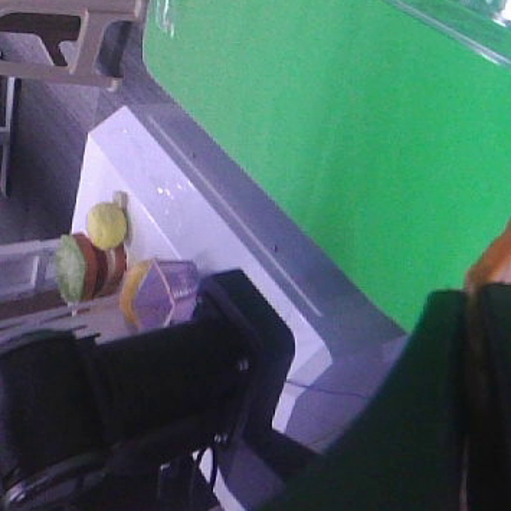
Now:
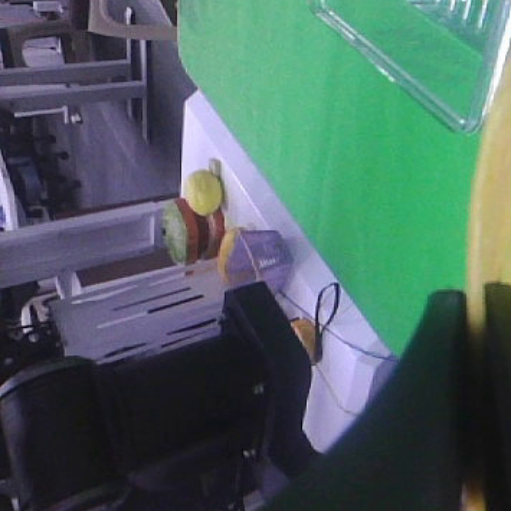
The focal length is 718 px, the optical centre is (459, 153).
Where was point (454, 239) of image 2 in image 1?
[464, 191]
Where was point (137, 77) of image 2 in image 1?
[1, 122]
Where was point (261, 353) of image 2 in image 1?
[243, 329]
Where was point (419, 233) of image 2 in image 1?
[427, 192]
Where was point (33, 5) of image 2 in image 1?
out of view
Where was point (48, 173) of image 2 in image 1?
out of view
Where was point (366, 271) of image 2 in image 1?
[363, 238]
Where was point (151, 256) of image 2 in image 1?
[31, 300]
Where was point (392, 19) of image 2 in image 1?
[411, 4]
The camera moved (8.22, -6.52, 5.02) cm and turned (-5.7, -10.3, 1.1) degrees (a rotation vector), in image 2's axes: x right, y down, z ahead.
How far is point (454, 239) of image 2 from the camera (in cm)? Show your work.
In image 1: (464, 191)
Lens distortion: small
Without the rotation = (464, 191) rotated by (5.7, 10.3, -1.1) degrees = (595, 118)
Disparity in x = 595 − 454 = 141 px
Pixels from centre = 595 − 459 = 136 px
Depth = (focal length × move right − pixels from centre × move ahead) ÷ disparity = (718 × 8.22 − 136 × 5.02) ÷ 141 = (5901.96 − 682.72) ÷ 141 = 5219.24 ÷ 141 = 37.0 cm
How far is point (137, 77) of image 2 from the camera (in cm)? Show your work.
In image 1: (1, 122)
Lens distortion: too large to triangulate
Depth by eye ≈ 304.5 cm
